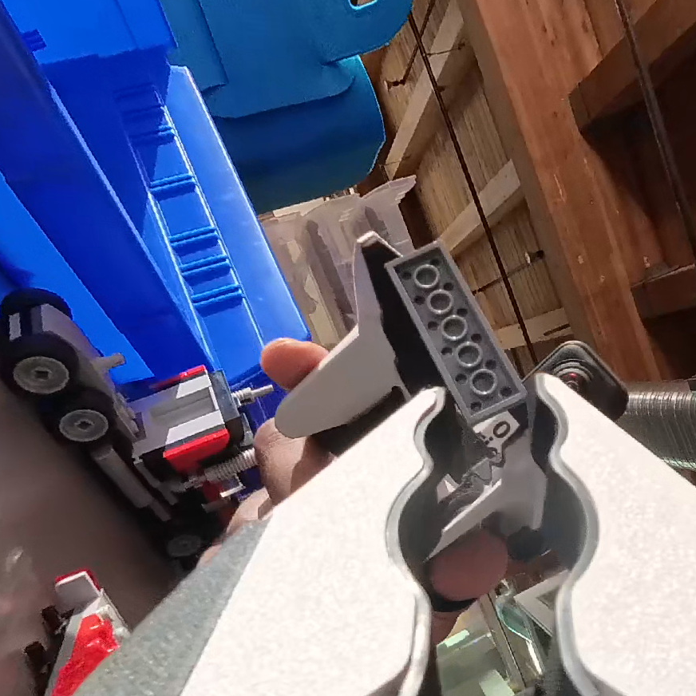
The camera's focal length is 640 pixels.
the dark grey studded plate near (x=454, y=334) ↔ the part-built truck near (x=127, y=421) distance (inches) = 6.5
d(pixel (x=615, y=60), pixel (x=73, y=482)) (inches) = 152.8
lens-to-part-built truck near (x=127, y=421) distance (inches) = 10.7
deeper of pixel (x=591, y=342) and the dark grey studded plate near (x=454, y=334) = pixel (x=591, y=342)
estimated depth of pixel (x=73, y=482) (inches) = 9.8
